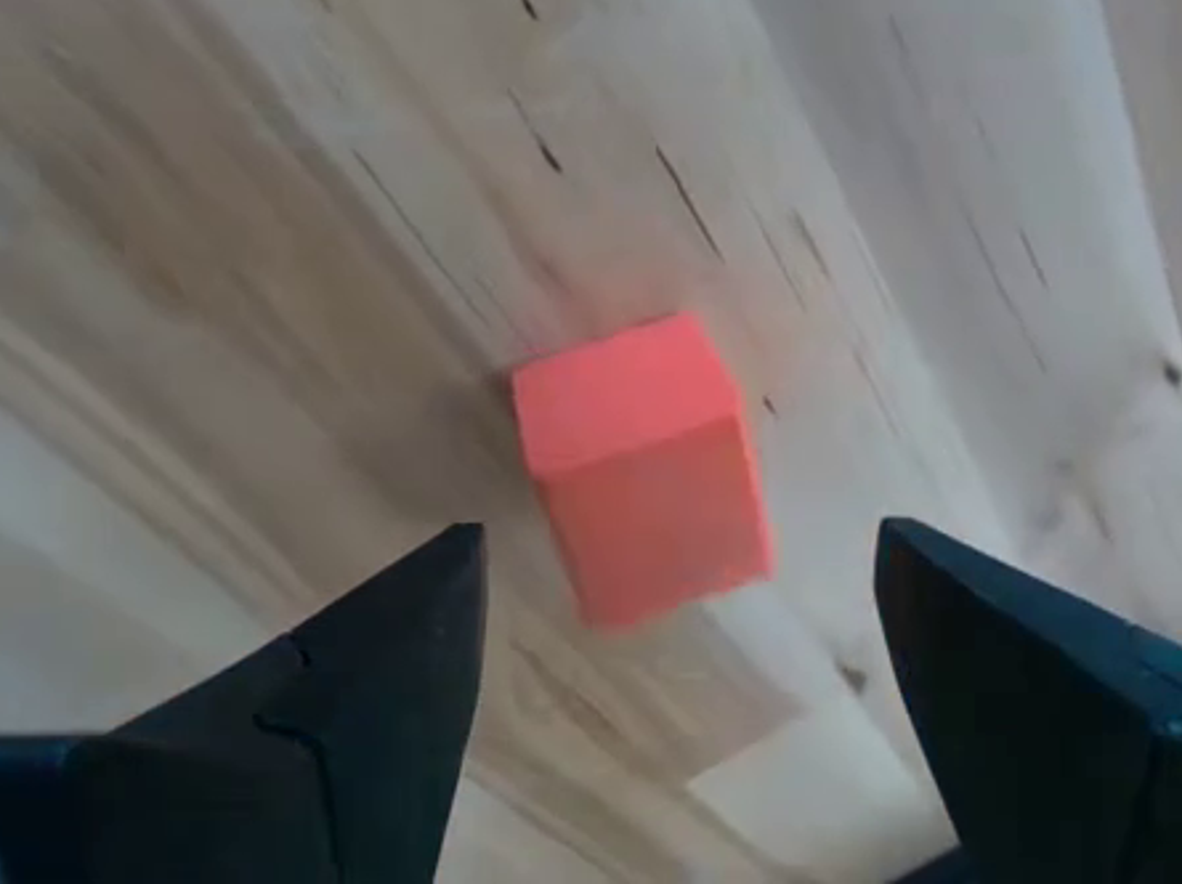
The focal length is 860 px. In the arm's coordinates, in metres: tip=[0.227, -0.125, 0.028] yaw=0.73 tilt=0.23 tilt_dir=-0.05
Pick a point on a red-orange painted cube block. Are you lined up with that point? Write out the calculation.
Red-orange painted cube block: at (636, 444)
Going straight down, the gripper lands at: (669, 492)
Gap right in the image: about -0.005 m
Gap up in the image: about 0.007 m
Image right, in the arm's axes = (cos(yaw), sin(yaw)) = (cos(0.73), sin(0.73)) = (0.745, 0.667)
Image up, in the arm's axes = (-sin(yaw), cos(yaw)) = (-0.667, 0.745)
Move = gap right * image right + gap up * image up = -0.005 * (0.745, 0.667) + 0.007 * (-0.667, 0.745) = (-0.008, 0.002) m
New position = tip + move = (0.227, -0.125) + (-0.008, 0.002) = (0.219, -0.123) m
Distance to move = sqrt((-0.008)^2 + 0.002^2) = 0.008 m
Lined up (within 0.02 m)? 0.008 < 0.02, so yes
